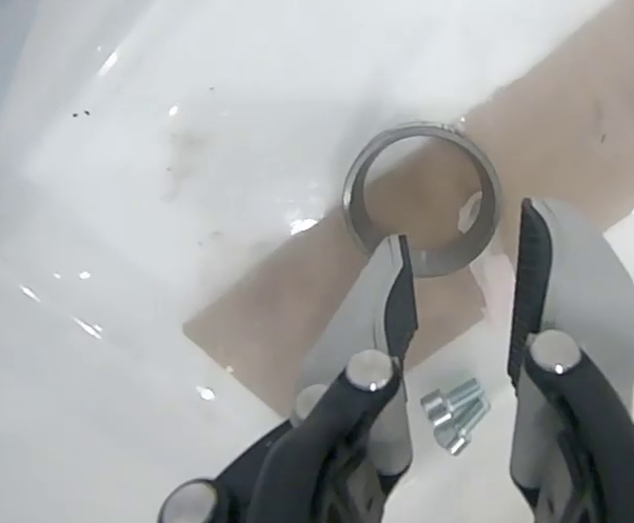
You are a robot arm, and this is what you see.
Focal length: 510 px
the spot at (81,65) → the spot at (45,394) length (m) ... 0.120
depth of the spot at (36,38) (m) ... 0.155
which nearer the spot at (493,169) vs the spot at (222,341) ... spot at (493,169)
farther one between the spot at (45,394) and the spot at (545,343) ... spot at (45,394)
the spot at (81,65) distance from viewpoint (m) ... 0.157
3D distance between the spot at (460,102) and the spot at (222,341) (m) ... 0.115
the spot at (460,102) depth (from camera) (m) ... 0.144
